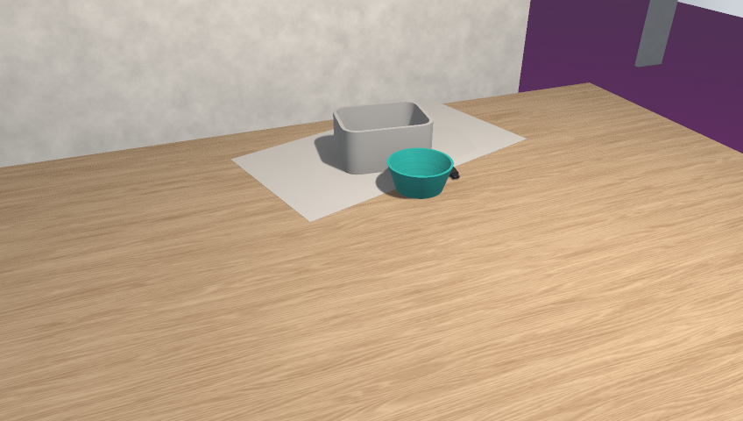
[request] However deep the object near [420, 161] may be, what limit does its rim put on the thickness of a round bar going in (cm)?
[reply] 10 cm.
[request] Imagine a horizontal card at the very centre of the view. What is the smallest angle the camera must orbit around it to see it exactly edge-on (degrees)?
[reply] 31 degrees.
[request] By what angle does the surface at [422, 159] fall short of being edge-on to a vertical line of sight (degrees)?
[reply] 18 degrees.
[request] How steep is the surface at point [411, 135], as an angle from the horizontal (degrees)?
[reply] 90 degrees.
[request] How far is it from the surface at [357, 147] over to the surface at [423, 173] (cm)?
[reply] 12 cm.
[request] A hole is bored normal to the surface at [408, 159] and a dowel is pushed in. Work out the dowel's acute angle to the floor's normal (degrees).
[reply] 72 degrees.
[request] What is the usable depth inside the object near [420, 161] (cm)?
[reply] 4 cm.
